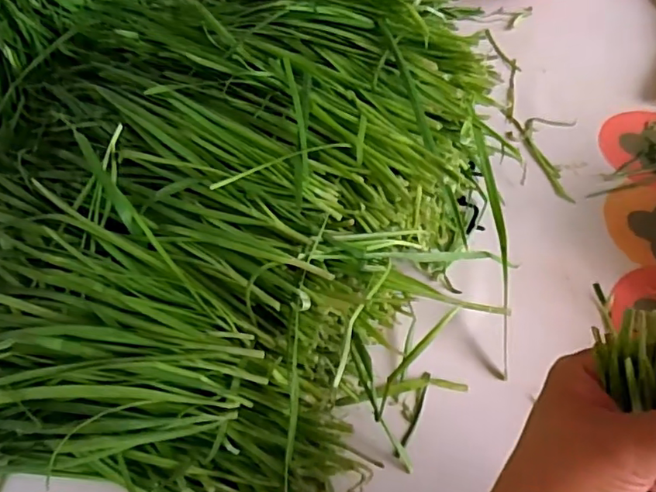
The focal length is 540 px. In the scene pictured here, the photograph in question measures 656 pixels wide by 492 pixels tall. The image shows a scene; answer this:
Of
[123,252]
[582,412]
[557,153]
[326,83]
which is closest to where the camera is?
[582,412]

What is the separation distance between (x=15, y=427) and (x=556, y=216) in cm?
41.8

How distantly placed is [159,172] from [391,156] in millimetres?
153

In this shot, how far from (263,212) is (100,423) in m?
0.151

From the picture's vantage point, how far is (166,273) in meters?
0.315

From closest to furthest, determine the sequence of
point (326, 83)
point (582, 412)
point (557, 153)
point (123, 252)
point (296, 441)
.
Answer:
point (582, 412), point (296, 441), point (123, 252), point (326, 83), point (557, 153)

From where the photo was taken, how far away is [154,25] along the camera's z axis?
1.333 feet

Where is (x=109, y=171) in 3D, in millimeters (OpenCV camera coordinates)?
(-146, -50, 349)

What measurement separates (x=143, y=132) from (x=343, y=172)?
14.8 cm

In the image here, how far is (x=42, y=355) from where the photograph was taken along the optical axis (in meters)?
0.322

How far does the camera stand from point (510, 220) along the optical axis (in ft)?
1.439

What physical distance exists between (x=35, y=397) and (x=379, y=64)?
0.318 meters

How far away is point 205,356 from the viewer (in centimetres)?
29.6

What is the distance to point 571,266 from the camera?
416 millimetres

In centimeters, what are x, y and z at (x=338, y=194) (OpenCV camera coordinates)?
(0.6, -3.3, 33.8)

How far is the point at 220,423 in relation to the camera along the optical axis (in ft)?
0.964

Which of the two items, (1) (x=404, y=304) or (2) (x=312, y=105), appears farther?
(1) (x=404, y=304)

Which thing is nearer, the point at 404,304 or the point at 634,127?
the point at 404,304

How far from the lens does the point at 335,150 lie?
346 millimetres

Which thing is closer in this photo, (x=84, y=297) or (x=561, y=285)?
(x=84, y=297)

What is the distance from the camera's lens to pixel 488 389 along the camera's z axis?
358 mm

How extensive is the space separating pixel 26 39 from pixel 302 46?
290mm

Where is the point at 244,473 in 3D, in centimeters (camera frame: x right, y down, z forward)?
(-4.7, 12.8, 30.4)
